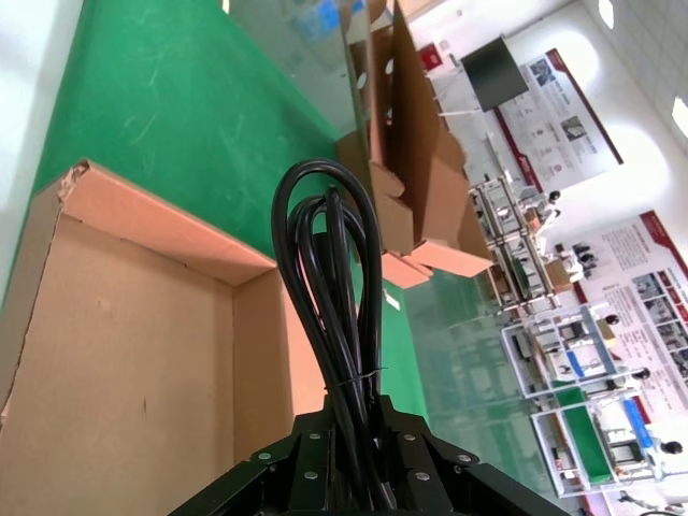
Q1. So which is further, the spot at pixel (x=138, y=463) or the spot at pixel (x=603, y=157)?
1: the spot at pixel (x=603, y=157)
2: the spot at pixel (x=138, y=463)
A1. 1

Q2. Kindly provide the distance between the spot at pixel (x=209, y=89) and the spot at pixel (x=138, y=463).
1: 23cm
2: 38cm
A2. 2

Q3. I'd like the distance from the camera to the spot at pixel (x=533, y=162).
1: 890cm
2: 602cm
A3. 2

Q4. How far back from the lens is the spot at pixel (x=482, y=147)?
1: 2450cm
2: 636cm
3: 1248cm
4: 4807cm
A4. 2

